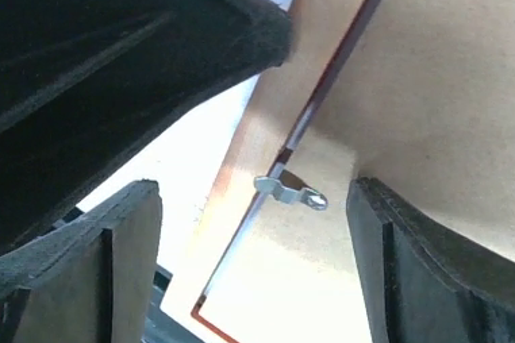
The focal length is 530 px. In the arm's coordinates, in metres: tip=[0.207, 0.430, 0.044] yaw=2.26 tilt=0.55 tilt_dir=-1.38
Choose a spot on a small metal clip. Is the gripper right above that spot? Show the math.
Small metal clip: at (288, 188)
Where the gripper would land: (273, 169)
Offset right in the image ≈ 0.002 m
Offset up in the image ≈ -0.010 m
Image right, in the arm's axes = (cos(yaw), sin(yaw)) = (cos(2.26), sin(2.26)) = (-0.636, 0.772)
Image up, in the arm's axes = (-sin(yaw), cos(yaw)) = (-0.772, -0.636)
Move = offset right × image right + offset up × image up = 0.002 × (-0.636, 0.772) + (-0.010) × (-0.772, -0.636) = (0.006, 0.008) m
New position = tip + move = (0.207, 0.430) + (0.006, 0.008) = (0.213, 0.438) m
Distance to move = √(0.006² + 0.008²) = 0.010 m
Lined up (within 0.02 m)? 0.010 < 0.02, so yes
